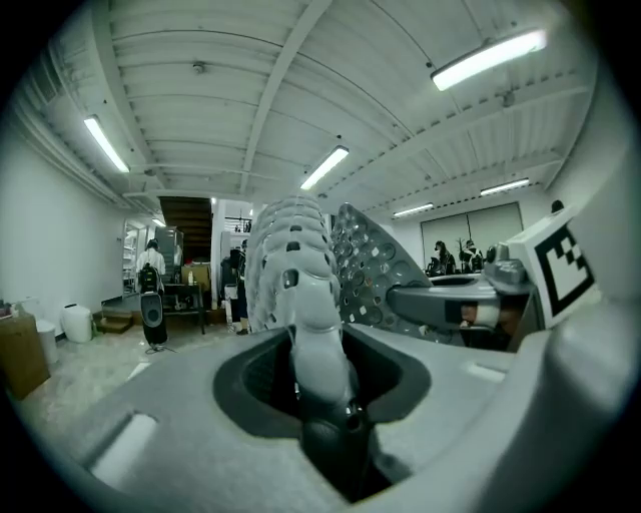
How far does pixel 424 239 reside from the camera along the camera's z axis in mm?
4685

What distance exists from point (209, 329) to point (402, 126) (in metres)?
4.257

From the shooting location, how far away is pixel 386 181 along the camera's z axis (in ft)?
9.550

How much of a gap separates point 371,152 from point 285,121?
4.418ft

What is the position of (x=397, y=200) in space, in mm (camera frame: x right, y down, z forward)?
(2177, -1483, 3891)

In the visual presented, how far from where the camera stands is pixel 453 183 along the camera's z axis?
2.593 m

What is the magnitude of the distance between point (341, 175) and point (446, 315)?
10.072 feet

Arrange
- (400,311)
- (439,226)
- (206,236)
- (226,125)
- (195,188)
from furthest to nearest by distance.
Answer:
(439,226) > (206,236) > (195,188) > (226,125) > (400,311)

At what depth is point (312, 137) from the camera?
1.746 metres

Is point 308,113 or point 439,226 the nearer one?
point 308,113

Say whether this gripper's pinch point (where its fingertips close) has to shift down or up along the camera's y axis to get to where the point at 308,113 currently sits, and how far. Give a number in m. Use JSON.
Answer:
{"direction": "up", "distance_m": 1.635}

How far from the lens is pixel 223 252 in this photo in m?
3.106

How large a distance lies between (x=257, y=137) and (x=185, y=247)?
3128mm

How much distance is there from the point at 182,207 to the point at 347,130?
3680 millimetres

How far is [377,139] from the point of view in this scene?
1756mm

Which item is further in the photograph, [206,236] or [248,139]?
[206,236]

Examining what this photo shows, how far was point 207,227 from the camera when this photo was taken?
3.199 m

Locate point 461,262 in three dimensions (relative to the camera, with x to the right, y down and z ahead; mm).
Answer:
(4322, 272, 3644)

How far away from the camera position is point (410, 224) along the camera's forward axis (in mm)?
4856

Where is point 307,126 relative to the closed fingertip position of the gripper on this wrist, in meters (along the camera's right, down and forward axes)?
(-0.158, -1.623, 1.442)

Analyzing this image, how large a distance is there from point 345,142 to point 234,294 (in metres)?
2.945

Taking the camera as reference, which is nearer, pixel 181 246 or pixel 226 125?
pixel 226 125

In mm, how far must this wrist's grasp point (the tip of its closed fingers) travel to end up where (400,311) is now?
70

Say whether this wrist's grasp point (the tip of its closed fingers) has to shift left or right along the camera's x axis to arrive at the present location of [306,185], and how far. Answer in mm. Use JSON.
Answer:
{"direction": "left", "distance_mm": 240}

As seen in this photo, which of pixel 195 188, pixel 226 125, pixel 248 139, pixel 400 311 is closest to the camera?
pixel 400 311

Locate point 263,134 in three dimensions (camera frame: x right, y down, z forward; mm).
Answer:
(-731, -1544, 1606)

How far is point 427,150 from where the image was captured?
6.051 feet
